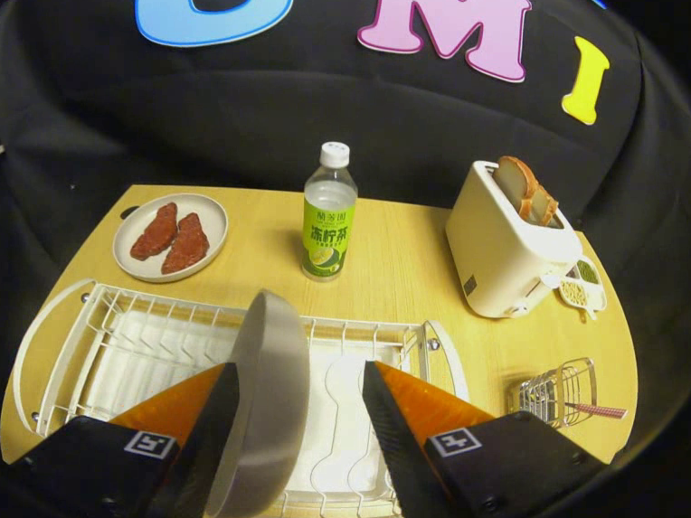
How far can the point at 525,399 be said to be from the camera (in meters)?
0.280

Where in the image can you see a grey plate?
(266, 403)

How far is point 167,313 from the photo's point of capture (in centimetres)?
32.1

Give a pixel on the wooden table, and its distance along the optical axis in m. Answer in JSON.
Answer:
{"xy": [406, 263], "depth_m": 0.446}

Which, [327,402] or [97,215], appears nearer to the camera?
[327,402]

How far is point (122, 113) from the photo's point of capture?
0.381 meters

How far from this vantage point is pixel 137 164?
491 millimetres

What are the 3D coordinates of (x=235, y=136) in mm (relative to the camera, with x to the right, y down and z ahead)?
(-199, -263, 482)

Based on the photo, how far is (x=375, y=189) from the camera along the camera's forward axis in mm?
623

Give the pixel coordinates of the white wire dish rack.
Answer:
(80, 317)

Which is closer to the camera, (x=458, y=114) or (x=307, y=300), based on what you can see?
(x=307, y=300)

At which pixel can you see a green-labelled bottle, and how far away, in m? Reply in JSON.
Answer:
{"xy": [329, 218], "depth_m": 0.318}

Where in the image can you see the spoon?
[594, 409]

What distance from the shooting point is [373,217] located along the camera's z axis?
51.1cm

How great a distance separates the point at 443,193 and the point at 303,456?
63.5 centimetres

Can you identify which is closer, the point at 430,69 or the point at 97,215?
the point at 430,69

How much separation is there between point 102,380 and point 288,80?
1.909 feet

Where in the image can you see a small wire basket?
(555, 387)

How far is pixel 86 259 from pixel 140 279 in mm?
146

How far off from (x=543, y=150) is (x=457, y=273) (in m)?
0.460

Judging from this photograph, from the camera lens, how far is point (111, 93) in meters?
0.336

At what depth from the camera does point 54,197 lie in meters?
0.424

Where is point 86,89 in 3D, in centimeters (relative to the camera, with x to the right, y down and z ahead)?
(-48.4, -38.2, 30.4)
